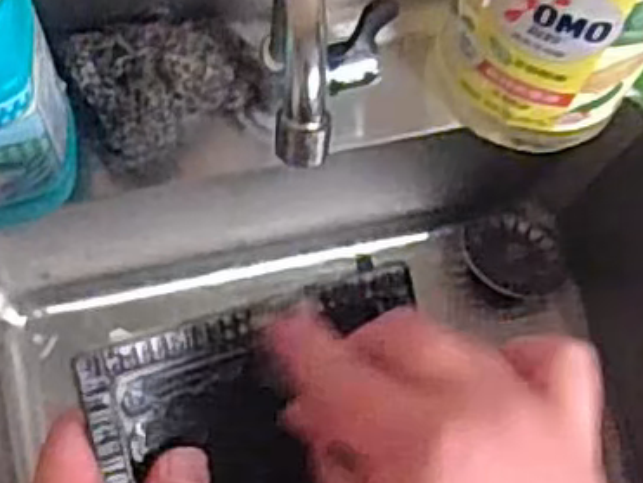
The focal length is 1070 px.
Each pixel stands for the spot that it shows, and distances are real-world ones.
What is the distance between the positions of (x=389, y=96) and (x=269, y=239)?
0.164m

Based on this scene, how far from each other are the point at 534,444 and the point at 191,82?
0.315 m

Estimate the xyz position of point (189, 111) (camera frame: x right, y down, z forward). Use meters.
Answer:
(-0.071, -0.069, 0.575)

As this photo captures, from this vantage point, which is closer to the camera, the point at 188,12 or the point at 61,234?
the point at 188,12

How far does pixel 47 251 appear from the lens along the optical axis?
678 millimetres

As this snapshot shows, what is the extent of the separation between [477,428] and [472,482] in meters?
0.017

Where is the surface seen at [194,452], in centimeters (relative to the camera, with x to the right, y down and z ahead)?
(-4.3, 7.1, 35.7)

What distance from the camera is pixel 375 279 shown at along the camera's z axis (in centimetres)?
39.5

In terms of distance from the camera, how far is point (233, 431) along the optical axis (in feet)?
1.320

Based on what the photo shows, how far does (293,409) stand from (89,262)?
39.2cm

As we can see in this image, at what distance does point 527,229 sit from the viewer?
2.680 ft

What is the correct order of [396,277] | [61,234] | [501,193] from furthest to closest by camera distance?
[501,193], [61,234], [396,277]

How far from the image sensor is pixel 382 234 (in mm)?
823

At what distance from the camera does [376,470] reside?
1.013 feet

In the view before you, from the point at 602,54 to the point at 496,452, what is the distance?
0.266 m

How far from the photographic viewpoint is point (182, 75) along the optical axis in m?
0.559

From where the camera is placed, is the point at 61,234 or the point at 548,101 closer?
the point at 548,101

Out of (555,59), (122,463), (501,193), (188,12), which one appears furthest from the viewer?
(501,193)

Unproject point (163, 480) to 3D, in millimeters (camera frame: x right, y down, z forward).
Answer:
(-52, 79, 349)

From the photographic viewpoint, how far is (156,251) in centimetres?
72.9

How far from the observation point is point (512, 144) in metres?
0.617

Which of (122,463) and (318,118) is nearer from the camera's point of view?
(122,463)

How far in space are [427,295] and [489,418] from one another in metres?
0.493
